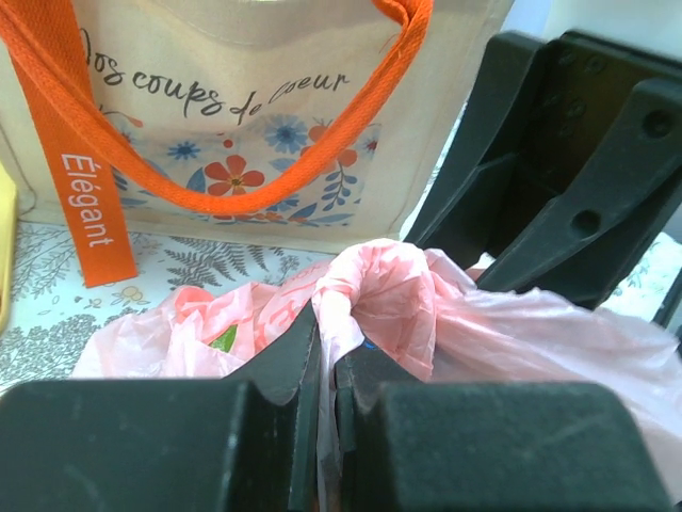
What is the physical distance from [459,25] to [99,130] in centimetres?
20.9

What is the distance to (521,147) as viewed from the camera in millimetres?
166

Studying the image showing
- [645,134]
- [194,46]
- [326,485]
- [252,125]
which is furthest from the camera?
[252,125]

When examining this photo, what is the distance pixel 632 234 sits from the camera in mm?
138

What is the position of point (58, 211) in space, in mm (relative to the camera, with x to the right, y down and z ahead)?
(-236, -41, 356)

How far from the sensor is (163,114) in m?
0.24

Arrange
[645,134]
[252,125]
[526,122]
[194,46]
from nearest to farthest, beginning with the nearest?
1. [645,134]
2. [526,122]
3. [194,46]
4. [252,125]

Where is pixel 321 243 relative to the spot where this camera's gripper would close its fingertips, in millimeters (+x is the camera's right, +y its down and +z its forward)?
(-9, -33, 248)

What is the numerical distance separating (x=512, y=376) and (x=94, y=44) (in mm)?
257

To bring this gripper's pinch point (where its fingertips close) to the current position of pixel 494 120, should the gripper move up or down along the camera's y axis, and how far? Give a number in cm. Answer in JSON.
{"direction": "up", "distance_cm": 6.9}

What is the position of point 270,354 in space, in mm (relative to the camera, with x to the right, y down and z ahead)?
(-14, 21, 94)

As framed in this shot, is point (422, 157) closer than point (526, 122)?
No

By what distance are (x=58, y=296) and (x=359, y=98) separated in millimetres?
271

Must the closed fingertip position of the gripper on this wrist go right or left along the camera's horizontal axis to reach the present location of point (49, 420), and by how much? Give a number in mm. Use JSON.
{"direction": "left", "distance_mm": 20}

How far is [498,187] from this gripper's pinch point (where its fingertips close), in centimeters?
8.8

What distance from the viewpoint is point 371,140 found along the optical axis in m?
0.29

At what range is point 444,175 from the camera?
0.546 ft

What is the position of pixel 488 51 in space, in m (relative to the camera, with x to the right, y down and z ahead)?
(0.057, -0.076, 0.152)

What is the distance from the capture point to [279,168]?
0.30 metres

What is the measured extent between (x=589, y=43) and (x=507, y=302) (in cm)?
9.0

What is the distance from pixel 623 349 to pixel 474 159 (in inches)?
3.30

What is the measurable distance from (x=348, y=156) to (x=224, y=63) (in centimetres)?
11.5

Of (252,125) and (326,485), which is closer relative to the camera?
(326,485)

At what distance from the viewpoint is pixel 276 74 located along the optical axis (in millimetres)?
223

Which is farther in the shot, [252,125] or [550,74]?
[252,125]

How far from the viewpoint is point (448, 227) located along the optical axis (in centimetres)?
16.8

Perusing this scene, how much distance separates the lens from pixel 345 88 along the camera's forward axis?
0.26 meters
